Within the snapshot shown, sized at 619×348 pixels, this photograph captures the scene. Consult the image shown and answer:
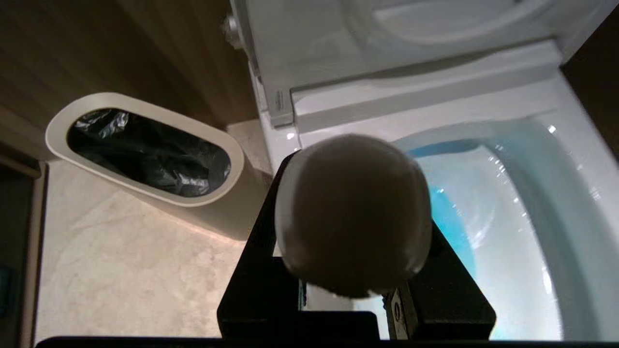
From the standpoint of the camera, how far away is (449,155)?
0.489 metres

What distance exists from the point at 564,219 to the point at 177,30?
0.641 meters

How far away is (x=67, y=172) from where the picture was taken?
0.801m

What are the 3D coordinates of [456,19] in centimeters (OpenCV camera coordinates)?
(14.5, -15.6, 30.7)

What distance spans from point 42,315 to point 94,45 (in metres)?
0.585

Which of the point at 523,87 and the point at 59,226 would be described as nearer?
the point at 523,87

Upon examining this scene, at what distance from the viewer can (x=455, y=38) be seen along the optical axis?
0.318 m

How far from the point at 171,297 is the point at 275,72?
1.972 ft

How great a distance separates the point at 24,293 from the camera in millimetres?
679

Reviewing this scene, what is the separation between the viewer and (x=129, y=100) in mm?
537

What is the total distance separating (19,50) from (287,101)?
0.496 m

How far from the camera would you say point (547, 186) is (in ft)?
1.285

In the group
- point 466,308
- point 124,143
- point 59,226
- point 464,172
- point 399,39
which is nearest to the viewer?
point 466,308

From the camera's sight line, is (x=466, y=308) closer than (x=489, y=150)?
Yes

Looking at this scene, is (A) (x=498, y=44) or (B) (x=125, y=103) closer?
(A) (x=498, y=44)

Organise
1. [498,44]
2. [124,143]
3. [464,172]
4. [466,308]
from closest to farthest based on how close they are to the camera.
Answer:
[466,308] → [498,44] → [464,172] → [124,143]

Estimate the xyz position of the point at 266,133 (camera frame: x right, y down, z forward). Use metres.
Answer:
(-0.051, -0.052, 0.371)

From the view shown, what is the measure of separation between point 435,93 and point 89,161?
19.32 inches

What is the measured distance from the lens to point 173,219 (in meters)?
0.755

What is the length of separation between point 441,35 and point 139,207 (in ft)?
2.447

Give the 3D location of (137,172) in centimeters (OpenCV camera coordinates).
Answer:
(-34.8, -1.0, 63.1)

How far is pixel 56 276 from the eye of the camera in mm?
705

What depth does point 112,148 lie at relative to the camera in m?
0.556
